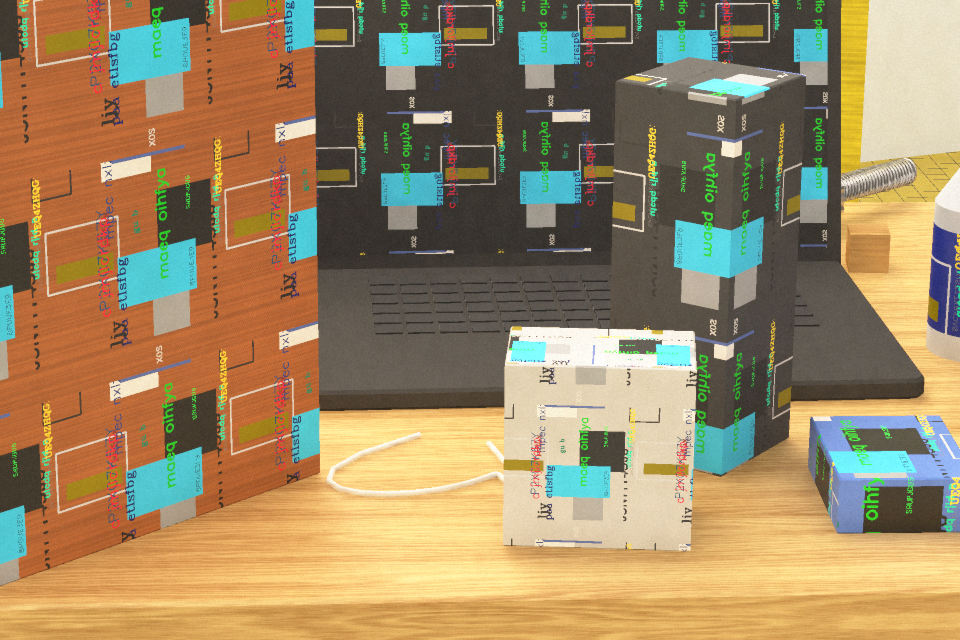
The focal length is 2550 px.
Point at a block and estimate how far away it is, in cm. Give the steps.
Location: (867, 248)
Endpoints: (867, 272), (868, 224)
Size in pixels = √((868 − 867)² + (272 − 224)²) = 48 px
Physical size ≈ 3.1 cm
Distance = focal length × physical size / size in pixels = 2550 × 3.1 / 48 = 164.7 cm
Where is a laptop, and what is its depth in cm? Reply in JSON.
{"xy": [523, 186], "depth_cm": 161.3}
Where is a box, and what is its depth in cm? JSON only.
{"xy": [886, 473], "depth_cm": 123.7}
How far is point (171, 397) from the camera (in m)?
1.223
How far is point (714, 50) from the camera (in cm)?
161.5
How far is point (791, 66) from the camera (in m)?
1.620
